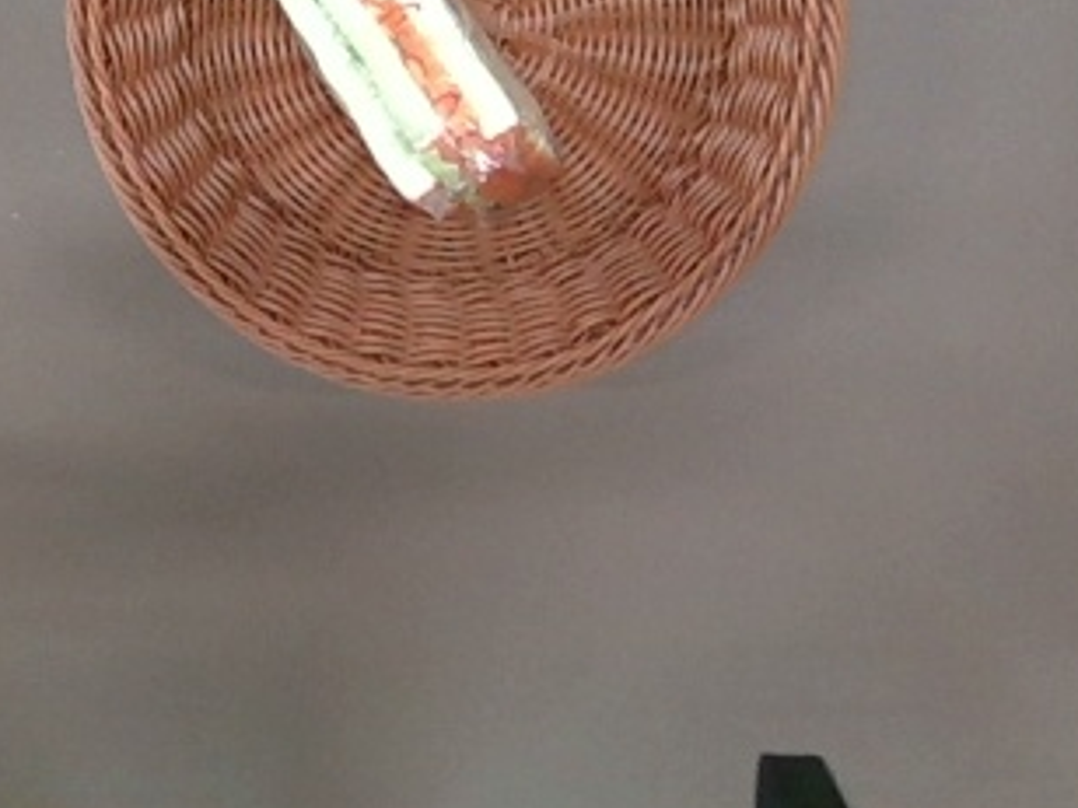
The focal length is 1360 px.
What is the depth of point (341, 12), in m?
0.485
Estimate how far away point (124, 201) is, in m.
0.534
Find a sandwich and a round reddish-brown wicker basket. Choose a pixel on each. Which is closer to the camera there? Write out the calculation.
Sandwich: pixel (407, 47), depth ≈ 46.7 cm
Round reddish-brown wicker basket: pixel (670, 183), depth ≈ 56.4 cm
Comparison: 46.7 < 56.4
Answer: sandwich
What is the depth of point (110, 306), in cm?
60.3
